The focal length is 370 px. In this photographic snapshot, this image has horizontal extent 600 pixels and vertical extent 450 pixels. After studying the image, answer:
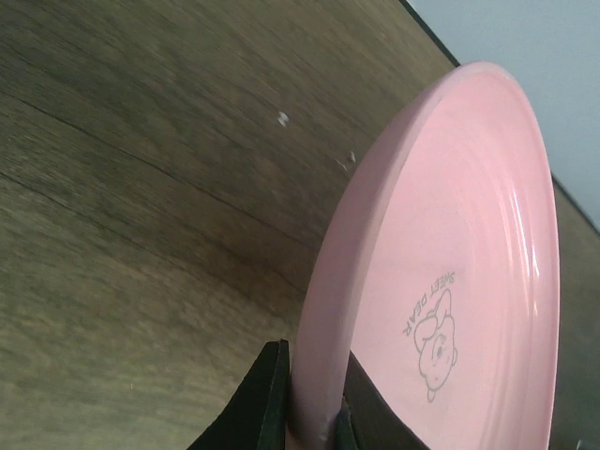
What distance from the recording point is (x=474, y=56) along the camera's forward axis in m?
0.37

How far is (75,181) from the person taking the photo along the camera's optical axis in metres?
0.16

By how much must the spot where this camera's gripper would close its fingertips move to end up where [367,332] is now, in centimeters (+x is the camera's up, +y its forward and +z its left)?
(0.2, 2.0, -2.0)

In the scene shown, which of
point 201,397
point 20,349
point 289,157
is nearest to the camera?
point 20,349

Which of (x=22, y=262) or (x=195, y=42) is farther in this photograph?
(x=195, y=42)

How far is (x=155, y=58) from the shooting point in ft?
0.62

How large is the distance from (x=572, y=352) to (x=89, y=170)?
57.2cm

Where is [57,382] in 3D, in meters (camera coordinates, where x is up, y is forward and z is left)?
(-0.066, 0.155, 0.105)

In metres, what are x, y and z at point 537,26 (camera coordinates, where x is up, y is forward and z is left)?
(0.181, 0.326, -0.210)

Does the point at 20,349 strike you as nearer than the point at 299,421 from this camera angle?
No

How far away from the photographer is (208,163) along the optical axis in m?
0.20

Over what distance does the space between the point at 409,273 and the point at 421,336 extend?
0.087 ft

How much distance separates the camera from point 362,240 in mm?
69

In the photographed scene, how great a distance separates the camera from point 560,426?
0.43 m

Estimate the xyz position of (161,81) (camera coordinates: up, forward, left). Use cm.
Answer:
(7.7, 19.0, 7.4)

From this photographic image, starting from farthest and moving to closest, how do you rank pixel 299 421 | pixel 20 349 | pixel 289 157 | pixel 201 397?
pixel 289 157 > pixel 201 397 > pixel 20 349 > pixel 299 421

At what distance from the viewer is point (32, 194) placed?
15.4 cm

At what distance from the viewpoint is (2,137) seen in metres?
0.15

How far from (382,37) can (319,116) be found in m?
0.10

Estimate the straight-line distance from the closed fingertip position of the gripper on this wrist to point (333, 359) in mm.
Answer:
29

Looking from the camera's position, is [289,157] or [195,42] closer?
[195,42]

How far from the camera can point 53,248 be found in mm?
157

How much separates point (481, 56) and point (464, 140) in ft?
0.96

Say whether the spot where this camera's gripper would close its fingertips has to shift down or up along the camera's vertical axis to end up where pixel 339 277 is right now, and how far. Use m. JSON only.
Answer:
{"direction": "up", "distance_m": 0.025}

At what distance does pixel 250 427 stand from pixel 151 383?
0.14 m

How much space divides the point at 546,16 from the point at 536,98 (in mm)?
101

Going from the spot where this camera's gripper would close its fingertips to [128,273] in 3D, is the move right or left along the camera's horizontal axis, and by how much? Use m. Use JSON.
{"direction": "left", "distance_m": 0.084}
